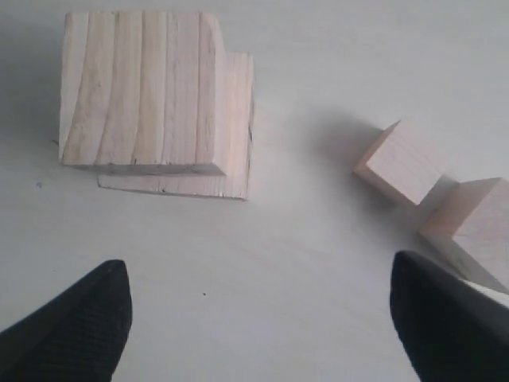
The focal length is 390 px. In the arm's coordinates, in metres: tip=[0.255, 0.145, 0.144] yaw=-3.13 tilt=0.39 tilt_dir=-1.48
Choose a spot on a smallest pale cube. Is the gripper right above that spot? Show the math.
Smallest pale cube: pixel (402, 165)
Where the gripper would land: (258, 228)
Error right in the image ≈ 0.089 m
Error up in the image ≈ 0.045 m
Image right, in the arm's axes = (cos(yaw), sin(yaw)) = (cos(-3.13), sin(-3.13)) = (-1.000, -0.012)
Image up, in the arm's axes = (-sin(yaw), cos(yaw)) = (0.012, -1.000)
Move = error right × image right + error up × image up = 0.089 × (-1.000, -0.012) + 0.045 × (0.012, -1.000) = (-0.088, -0.046) m
Goal = tip + move = (0.255, 0.145) + (-0.088, -0.046) = (0.167, 0.099) m
Length of the move = √((-0.088)² + (-0.046)²) = 0.099 m
Lined up (within 0.02 m)? 0.099 ≥ 0.02, so no
